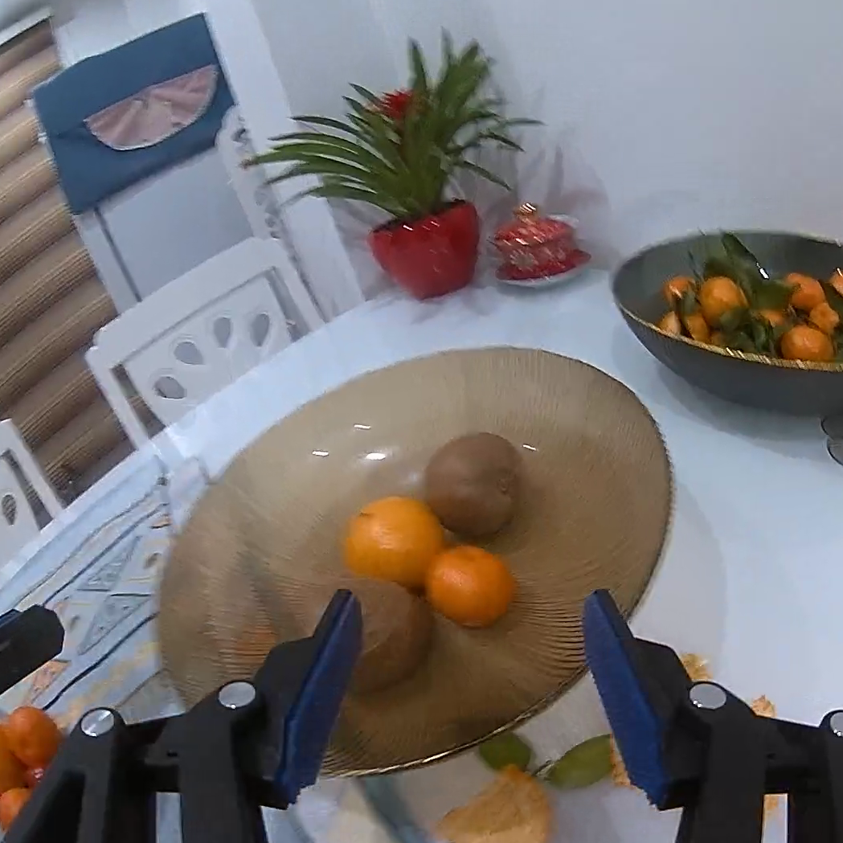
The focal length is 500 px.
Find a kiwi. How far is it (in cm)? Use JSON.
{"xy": [475, 473], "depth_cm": 26.8}
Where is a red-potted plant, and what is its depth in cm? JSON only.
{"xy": [398, 147], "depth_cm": 50.5}
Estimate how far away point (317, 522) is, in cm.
32.0
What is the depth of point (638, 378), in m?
0.38
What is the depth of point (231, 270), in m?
0.68
